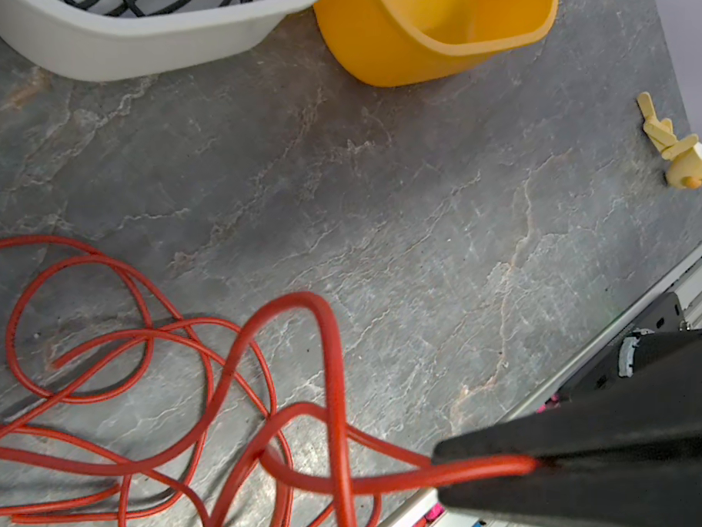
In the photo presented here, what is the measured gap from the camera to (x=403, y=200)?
342mm

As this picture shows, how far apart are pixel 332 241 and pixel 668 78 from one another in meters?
0.462

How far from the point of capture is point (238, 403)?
10.17 inches

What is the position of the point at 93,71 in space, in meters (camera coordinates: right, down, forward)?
(-0.108, -0.074, 0.228)

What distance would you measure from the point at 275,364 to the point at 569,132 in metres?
0.326

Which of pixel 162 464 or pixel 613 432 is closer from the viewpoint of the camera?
pixel 613 432

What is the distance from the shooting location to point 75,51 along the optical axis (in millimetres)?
210

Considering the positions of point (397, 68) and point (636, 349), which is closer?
point (397, 68)

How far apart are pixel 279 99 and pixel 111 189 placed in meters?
0.107

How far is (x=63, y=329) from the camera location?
0.223m

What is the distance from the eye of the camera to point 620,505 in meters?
0.084

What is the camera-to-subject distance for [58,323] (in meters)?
0.222

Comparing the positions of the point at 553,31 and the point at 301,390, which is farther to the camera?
the point at 553,31

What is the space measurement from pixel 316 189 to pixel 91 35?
0.140 metres

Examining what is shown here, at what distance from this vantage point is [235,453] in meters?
0.252

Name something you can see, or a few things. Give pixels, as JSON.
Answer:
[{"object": "red cable", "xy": [341, 433]}]

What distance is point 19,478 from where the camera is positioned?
20.3 cm

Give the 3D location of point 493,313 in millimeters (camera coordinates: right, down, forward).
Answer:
(102, 35, 371)
